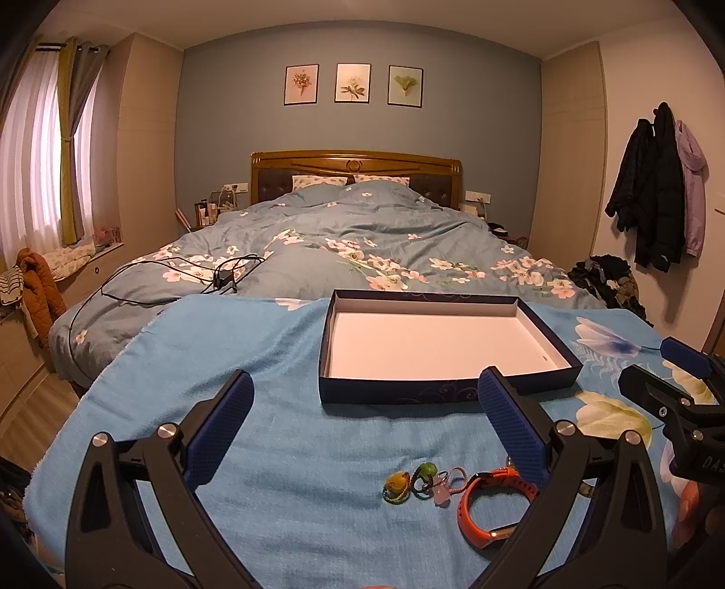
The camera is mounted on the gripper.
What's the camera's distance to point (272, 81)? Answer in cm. 184.5 cm.
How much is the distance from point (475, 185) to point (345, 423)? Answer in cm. 251.8 cm.
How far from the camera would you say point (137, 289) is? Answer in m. 0.572 m.
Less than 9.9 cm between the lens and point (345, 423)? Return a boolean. False
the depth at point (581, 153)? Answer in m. 1.494 m.
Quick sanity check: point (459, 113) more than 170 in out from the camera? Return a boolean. False
